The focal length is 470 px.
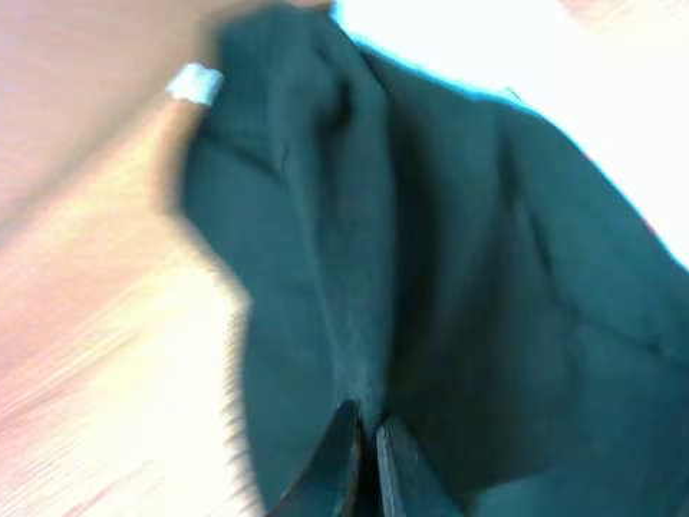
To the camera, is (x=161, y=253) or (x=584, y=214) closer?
(x=584, y=214)

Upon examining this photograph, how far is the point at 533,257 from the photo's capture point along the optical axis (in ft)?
0.79

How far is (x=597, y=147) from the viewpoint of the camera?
0.25 m

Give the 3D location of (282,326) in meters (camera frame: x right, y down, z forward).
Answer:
(-0.039, 0.043, 0.298)

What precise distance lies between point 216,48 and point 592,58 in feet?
0.90

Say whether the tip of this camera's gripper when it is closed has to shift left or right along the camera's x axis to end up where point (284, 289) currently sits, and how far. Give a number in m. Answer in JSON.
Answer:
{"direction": "left", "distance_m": 0.042}

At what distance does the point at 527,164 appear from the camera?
0.26 m

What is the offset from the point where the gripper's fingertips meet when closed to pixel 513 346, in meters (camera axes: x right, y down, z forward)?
(0.082, 0.011, 0.138)

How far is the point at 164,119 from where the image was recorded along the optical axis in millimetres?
395

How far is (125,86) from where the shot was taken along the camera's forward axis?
0.39 meters

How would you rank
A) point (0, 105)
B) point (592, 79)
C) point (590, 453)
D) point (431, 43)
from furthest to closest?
point (0, 105) > point (431, 43) > point (592, 79) > point (590, 453)

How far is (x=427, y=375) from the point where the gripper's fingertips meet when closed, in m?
0.15

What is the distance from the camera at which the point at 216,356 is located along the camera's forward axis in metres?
0.33

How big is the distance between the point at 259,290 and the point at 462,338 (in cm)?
13.9

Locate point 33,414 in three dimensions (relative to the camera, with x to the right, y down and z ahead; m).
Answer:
(-0.248, 0.125, 0.382)

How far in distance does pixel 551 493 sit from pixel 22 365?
1.347 ft

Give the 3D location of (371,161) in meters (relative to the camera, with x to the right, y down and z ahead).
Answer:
(0.016, -0.057, 0.272)

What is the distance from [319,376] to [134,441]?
0.16m

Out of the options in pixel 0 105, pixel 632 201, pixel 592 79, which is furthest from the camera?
pixel 0 105

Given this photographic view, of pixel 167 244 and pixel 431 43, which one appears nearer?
pixel 431 43

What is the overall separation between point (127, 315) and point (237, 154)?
151 millimetres

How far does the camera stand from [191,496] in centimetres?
31.1

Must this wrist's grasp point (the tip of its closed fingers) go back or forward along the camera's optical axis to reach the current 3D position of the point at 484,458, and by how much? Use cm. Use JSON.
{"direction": "forward", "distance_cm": 13.1}

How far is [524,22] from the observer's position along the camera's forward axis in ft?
0.92

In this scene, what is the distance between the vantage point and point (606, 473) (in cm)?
20.6

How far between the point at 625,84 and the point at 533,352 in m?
0.16

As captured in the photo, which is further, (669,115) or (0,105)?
(0,105)
